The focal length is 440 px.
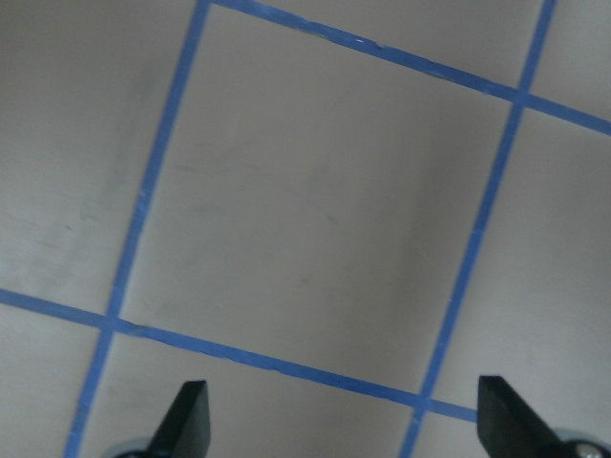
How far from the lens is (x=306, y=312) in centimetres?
32.4

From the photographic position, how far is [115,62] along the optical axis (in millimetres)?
300

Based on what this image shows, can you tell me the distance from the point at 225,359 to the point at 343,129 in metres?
0.187

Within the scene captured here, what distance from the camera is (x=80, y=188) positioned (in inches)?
11.97

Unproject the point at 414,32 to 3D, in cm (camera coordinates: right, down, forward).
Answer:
(7.4, -13.8, 31.5)

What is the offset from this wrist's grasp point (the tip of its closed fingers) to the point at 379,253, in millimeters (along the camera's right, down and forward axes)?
(39, -40, 165)

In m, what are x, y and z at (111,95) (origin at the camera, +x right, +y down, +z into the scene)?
(-0.137, -0.089, 0.301)

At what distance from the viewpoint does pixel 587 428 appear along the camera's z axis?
351mm

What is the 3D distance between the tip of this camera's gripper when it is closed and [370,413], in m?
0.196

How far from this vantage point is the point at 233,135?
310 millimetres

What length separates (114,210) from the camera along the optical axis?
307mm

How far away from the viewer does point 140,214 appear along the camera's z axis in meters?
0.309

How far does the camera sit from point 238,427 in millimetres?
326

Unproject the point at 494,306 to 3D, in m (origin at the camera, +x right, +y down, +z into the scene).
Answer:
(0.139, 0.062, 0.336)

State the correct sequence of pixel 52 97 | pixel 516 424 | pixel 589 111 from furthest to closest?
1. pixel 589 111
2. pixel 52 97
3. pixel 516 424

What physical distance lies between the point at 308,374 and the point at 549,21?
315mm

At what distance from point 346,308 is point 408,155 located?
12.2 cm

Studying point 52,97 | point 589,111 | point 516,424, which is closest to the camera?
point 516,424

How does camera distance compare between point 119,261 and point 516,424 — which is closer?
point 516,424

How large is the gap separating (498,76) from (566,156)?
0.079 meters

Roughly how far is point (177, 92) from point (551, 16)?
276mm

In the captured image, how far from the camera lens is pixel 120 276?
1.020ft

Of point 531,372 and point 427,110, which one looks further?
point 531,372

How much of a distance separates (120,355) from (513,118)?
33.3cm

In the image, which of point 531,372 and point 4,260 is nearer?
point 4,260

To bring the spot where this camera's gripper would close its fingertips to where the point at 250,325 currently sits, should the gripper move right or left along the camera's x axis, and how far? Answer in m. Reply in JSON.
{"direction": "left", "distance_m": 0.055}

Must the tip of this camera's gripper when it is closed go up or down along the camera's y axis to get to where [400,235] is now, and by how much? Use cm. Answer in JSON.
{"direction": "up", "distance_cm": 5.3}
